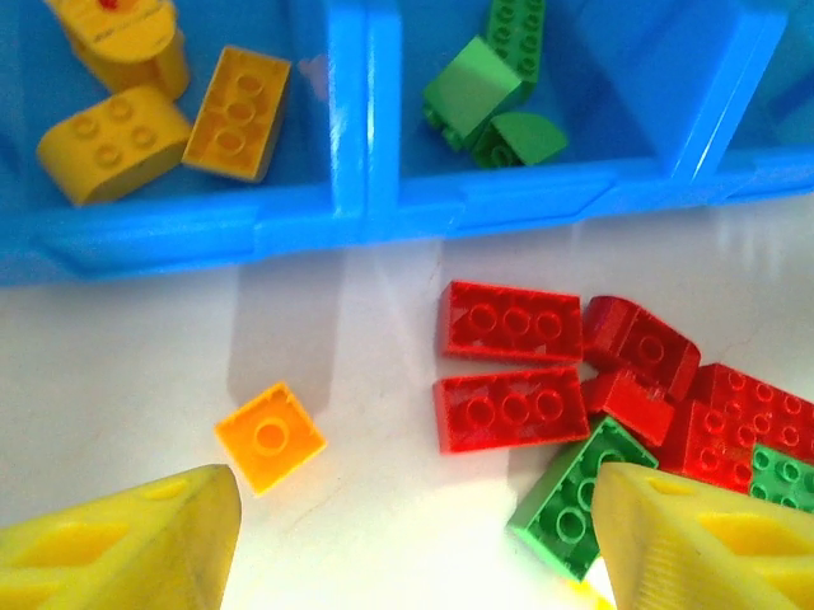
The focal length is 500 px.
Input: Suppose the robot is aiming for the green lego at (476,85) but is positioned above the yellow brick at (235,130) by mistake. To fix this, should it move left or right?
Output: Right.
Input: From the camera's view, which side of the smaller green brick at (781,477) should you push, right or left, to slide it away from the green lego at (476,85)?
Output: Left.
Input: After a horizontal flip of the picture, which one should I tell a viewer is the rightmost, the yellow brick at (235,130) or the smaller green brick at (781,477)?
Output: The yellow brick.
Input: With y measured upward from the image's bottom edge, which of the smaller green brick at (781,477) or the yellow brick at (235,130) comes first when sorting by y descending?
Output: The yellow brick.
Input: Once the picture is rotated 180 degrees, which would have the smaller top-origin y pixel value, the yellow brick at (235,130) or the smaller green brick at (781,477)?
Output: The smaller green brick.
